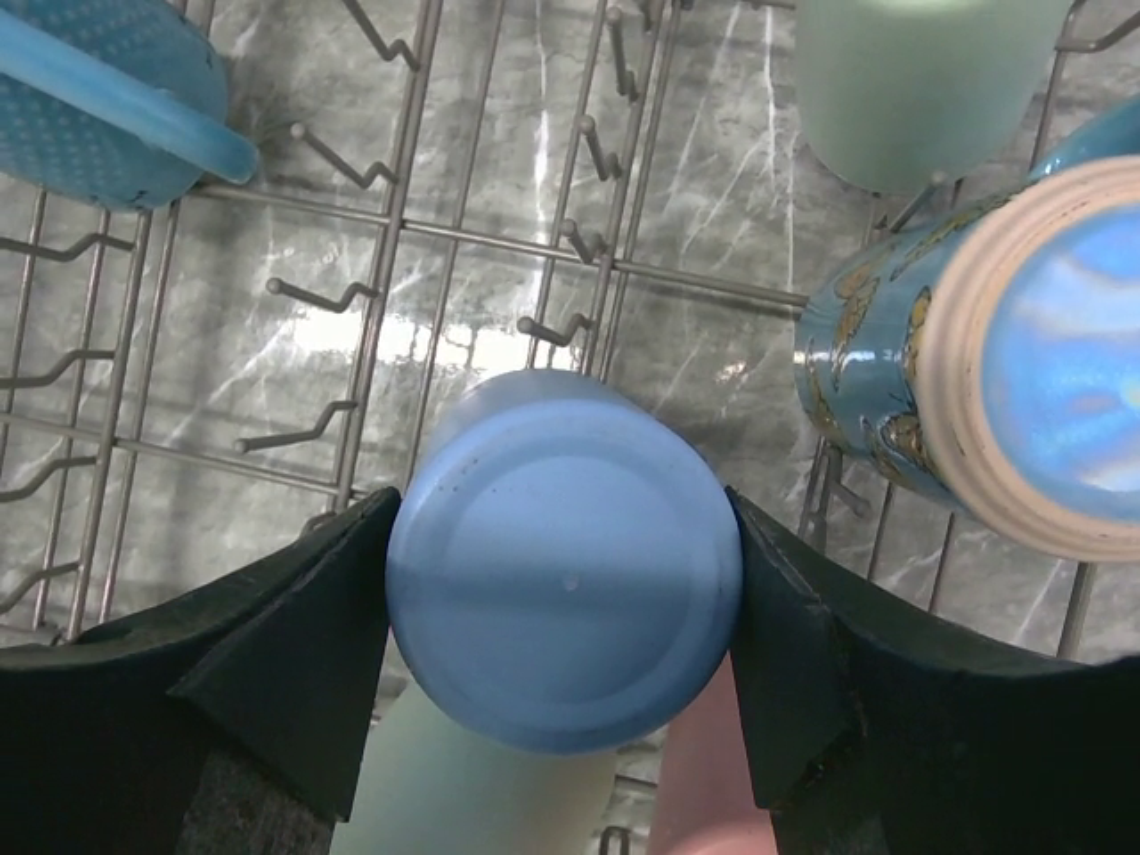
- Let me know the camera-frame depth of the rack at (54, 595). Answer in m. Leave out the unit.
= 0.324
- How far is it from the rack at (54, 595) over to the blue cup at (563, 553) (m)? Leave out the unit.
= 0.329
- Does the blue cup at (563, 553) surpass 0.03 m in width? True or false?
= True
